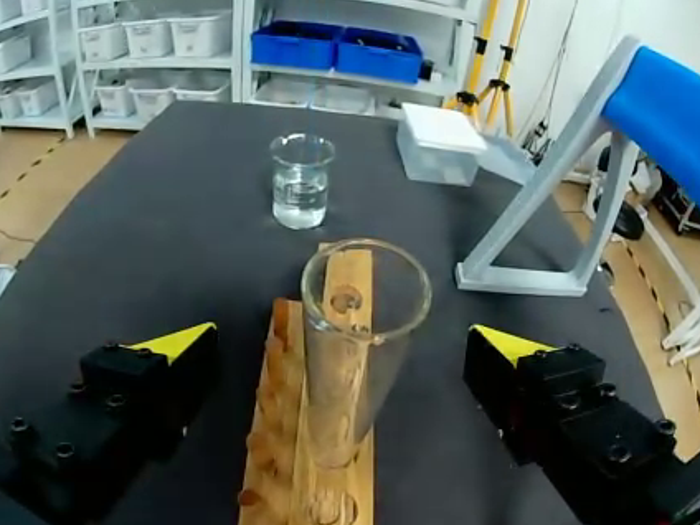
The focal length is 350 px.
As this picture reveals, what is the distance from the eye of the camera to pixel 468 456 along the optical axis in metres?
0.220

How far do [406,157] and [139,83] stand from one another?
82.36 inches

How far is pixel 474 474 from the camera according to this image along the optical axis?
0.687ft

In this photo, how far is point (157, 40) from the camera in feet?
4.620

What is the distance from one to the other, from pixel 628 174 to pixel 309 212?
31.6cm

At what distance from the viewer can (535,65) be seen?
5.998ft

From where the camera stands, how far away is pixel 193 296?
0.289 metres

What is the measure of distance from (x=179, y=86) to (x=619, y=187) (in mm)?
2183

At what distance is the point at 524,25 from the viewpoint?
5.396 feet

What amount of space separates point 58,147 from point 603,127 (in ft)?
8.960

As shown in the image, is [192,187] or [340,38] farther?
[340,38]

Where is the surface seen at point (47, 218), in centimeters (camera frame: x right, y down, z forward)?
(-153.5, -14.4, 126.4)

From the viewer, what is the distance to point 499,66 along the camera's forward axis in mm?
1855

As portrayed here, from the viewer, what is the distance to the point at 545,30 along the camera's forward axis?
163.9 centimetres

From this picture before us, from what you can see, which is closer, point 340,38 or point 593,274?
point 593,274

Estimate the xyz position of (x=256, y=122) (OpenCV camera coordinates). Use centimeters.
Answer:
(-15.8, -23.0, 53.6)

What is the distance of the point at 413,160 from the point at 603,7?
98.09 inches

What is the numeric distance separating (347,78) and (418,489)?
5.505 ft

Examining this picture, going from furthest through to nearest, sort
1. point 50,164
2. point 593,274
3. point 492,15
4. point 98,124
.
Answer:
point 98,124 > point 50,164 > point 492,15 > point 593,274

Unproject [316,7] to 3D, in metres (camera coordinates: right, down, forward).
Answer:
(-0.207, -1.536, 1.700)

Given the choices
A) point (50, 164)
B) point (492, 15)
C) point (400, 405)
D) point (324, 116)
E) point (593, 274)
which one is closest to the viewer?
point (400, 405)

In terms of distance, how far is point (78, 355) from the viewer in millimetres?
220

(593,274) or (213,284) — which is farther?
(593,274)
